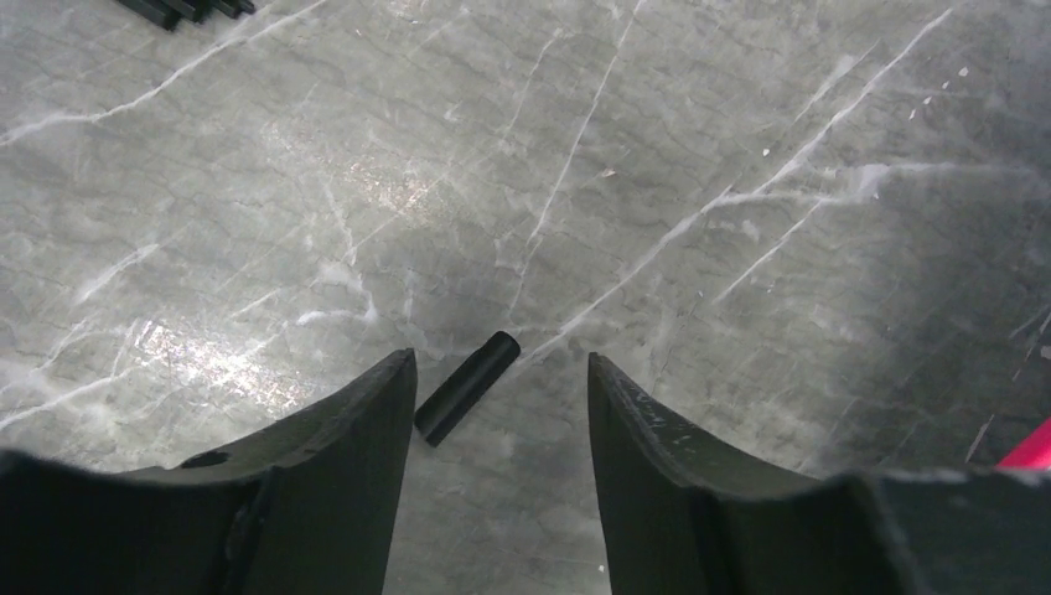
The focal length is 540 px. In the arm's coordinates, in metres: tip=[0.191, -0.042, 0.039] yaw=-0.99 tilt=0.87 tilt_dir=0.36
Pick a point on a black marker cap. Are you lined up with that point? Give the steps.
Black marker cap: pixel (467, 387)
Going straight down, the gripper lands at: (485, 350)
Error right in the picture: about -0.005 m
Error up in the picture: about -0.012 m
Picture right, in the arm's axes = (cos(yaw), sin(yaw)) = (cos(-0.99), sin(-0.99)) = (0.549, -0.836)
Picture up, in the arm's axes = (-sin(yaw), cos(yaw)) = (0.836, 0.549)
Move = error right * picture right + error up * picture up = -0.005 * (0.549, -0.836) + (-0.012) * (0.836, 0.549) = (-0.013, -0.002) m
New position = tip + move = (0.191, -0.042) + (-0.013, -0.002) = (0.178, -0.044) m
Length of the move = sqrt((-0.013)^2 + (-0.002)^2) = 0.013 m
Lined up (within 0.02 m)? 0.013 < 0.02, so yes
